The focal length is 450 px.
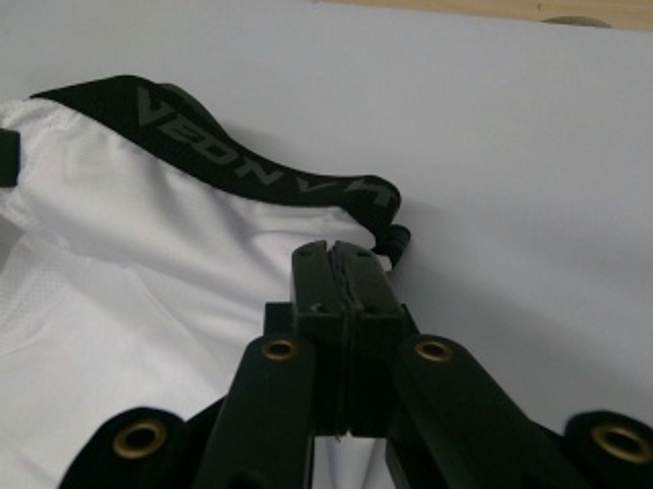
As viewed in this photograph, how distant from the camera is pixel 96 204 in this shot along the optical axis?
155mm

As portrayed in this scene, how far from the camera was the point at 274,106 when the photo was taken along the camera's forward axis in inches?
9.55

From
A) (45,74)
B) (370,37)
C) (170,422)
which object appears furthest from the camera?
(45,74)

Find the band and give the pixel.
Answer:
(262, 168)

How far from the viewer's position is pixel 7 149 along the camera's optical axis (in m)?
0.155

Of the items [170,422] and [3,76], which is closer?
[170,422]

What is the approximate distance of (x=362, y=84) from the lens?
0.237 m

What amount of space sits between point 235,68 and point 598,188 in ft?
0.676

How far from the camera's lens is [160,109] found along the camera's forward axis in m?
0.166

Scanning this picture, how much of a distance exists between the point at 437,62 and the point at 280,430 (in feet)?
0.732

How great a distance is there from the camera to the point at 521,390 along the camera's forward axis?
0.466 ft

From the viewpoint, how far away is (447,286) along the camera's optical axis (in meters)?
0.165

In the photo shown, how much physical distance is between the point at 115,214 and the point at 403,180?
0.118 m

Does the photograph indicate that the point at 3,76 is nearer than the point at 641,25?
No

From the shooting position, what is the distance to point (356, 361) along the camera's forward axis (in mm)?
77

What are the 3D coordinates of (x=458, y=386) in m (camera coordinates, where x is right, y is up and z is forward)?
(0.018, -0.020, 0.063)

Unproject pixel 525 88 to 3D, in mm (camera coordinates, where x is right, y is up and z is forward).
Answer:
(90, 71, 209)

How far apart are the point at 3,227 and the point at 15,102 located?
12.0cm
